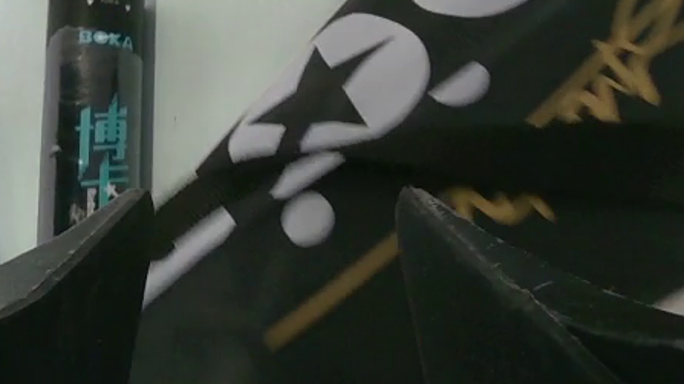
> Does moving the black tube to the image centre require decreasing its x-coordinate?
no
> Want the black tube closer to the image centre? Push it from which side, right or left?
left
